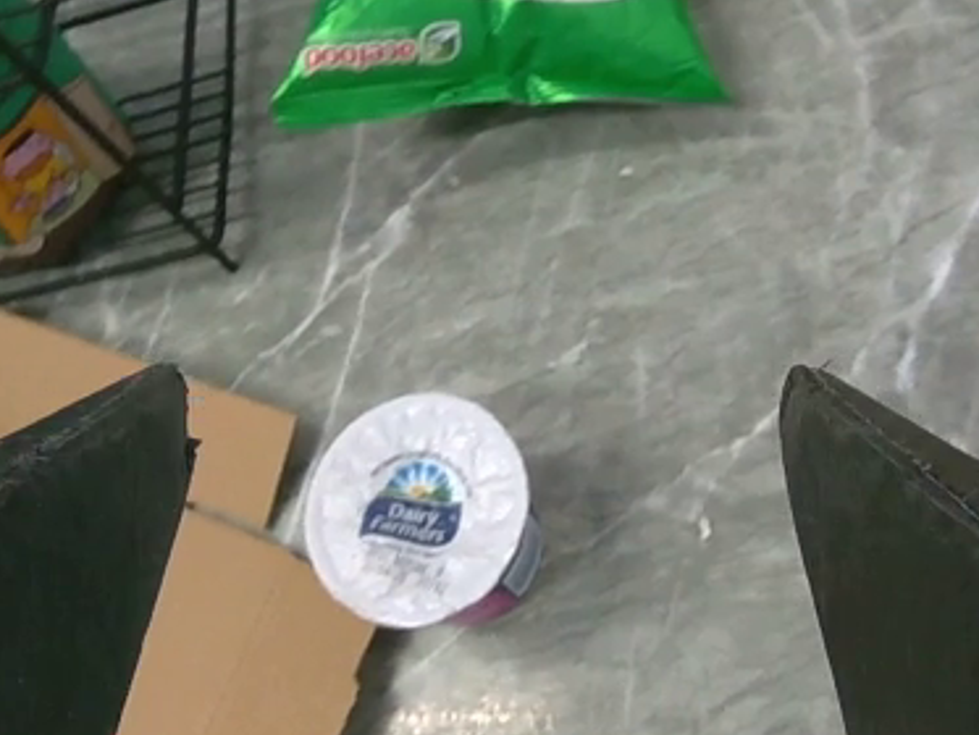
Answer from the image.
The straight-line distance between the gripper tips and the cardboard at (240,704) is 11.0 inches.
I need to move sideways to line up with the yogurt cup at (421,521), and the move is 1.0 inches left.
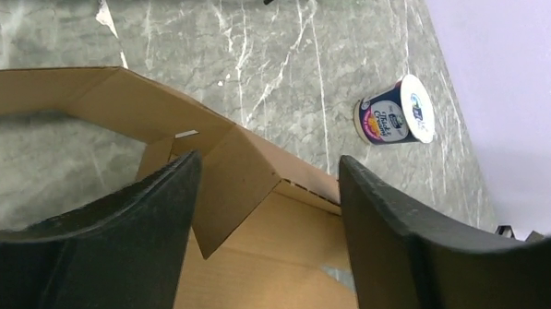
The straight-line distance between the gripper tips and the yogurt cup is 9.4 inches.
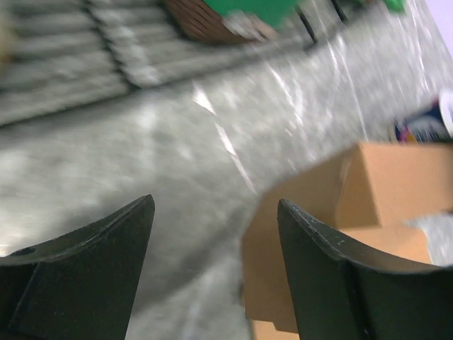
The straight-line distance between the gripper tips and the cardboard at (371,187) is 3.5 inches.
